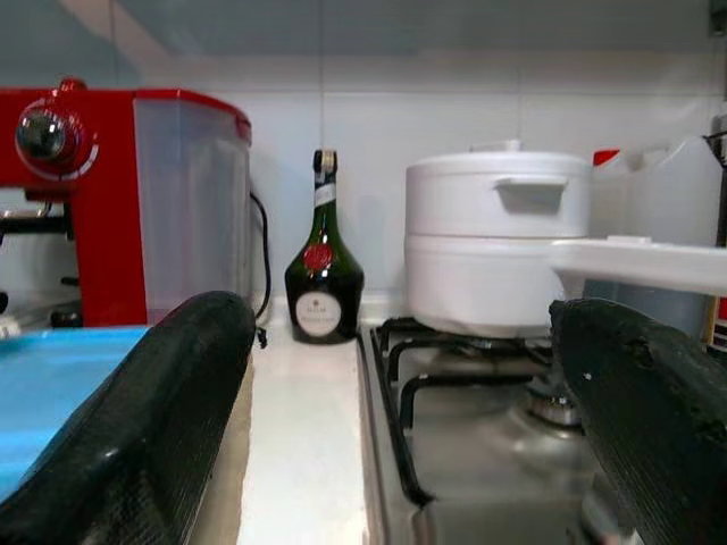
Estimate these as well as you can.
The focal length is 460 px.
<question>Need depth of the spot at (491, 261) from the camera.</question>
<answer>Approx. 416 mm.</answer>
<question>In this picture, how far from the camera is the spot at (532, 317)?</question>
<answer>Approx. 418 mm.</answer>
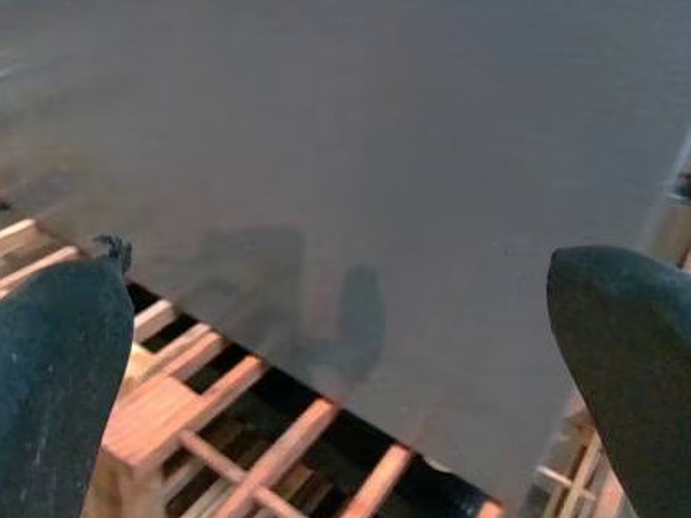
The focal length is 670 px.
<question>Need depth of the spot at (332, 404) from the camera.</question>
<answer>Approx. 365 mm.</answer>
<question>In this picture, how far from the camera is the spot at (591, 357)?</question>
<answer>Approx. 95 mm.</answer>
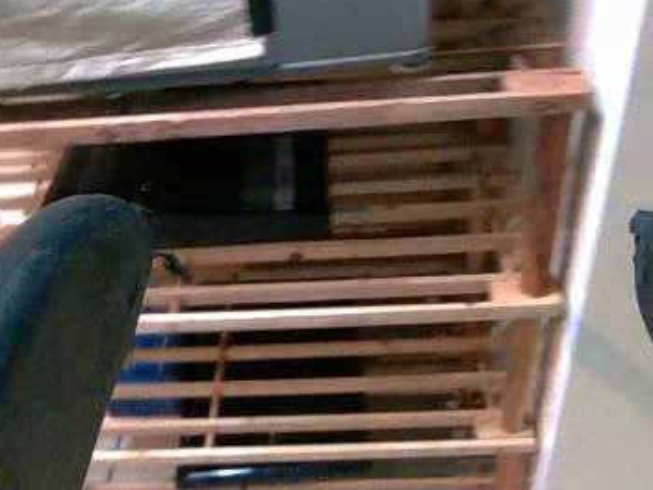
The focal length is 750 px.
<question>Need depth of the spot at (91, 39) from the camera.</question>
<answer>Approx. 440 mm.</answer>
<question>In this picture, how far from the camera is the spot at (587, 312)?</question>
<answer>Approx. 563 mm.</answer>
